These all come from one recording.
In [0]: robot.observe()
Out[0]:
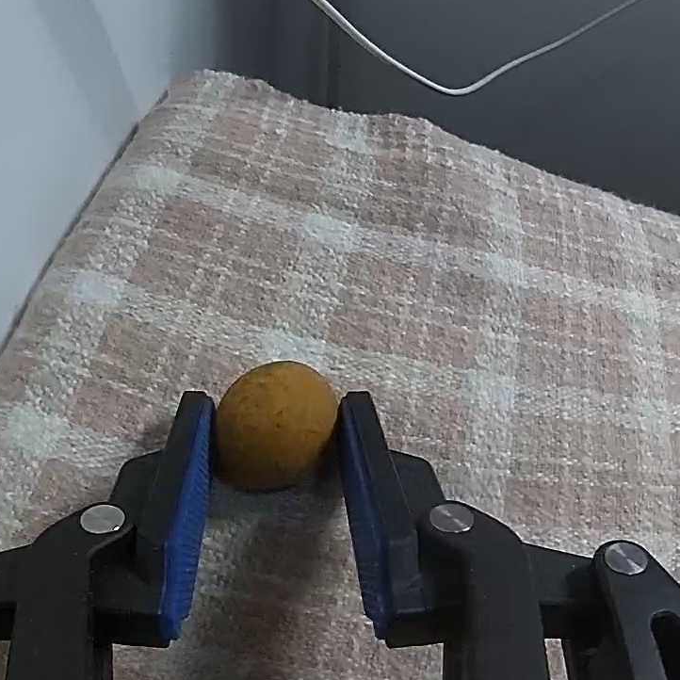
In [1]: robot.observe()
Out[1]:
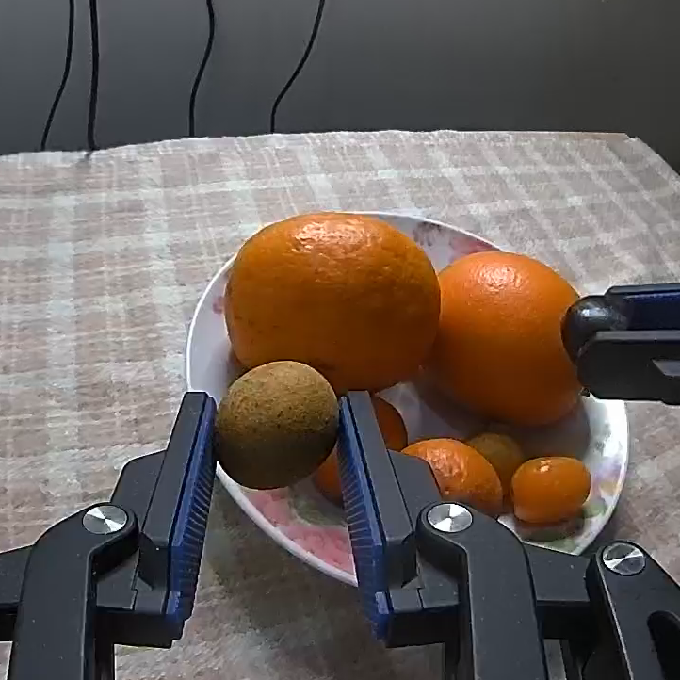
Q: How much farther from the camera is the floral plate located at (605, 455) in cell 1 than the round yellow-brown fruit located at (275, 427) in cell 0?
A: 8.4 centimeters
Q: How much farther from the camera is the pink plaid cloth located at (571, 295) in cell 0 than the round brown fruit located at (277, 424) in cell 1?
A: 4.3 centimeters
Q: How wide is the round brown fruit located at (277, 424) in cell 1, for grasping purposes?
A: 2.4 centimeters
